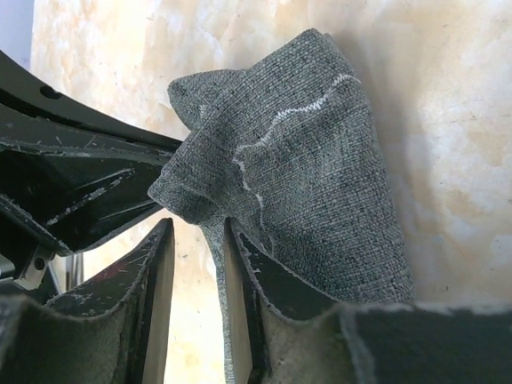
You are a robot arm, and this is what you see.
In gripper-forward terms, how far away is the cloth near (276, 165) from the tips? A rough figure will do. Don't use digits.
Answer: Nine millimetres.
Operator check: the cloth left or right of TCP?
Answer: Right.
